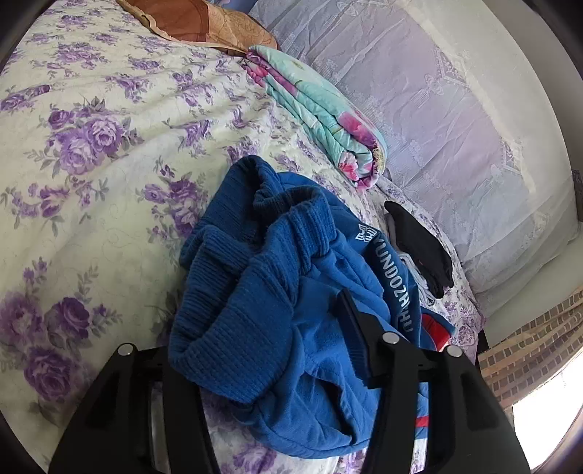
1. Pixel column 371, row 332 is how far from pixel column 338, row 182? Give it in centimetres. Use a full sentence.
Pixel column 338, row 182 and pixel column 371, row 332 sit about 32.8cm from each other.
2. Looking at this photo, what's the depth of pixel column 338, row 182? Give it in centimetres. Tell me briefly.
Pixel column 338, row 182 lies at roughly 37.3cm from the camera.
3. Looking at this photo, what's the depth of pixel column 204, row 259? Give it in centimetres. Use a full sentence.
The camera sees pixel column 204, row 259 at a depth of 8.8cm.
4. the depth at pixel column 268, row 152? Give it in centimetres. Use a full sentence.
Relative to the camera, pixel column 268, row 152 sits at a depth of 25.6cm.
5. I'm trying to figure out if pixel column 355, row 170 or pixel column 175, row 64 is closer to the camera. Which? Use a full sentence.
Of pixel column 355, row 170 and pixel column 175, row 64, the shallower in depth is pixel column 175, row 64.
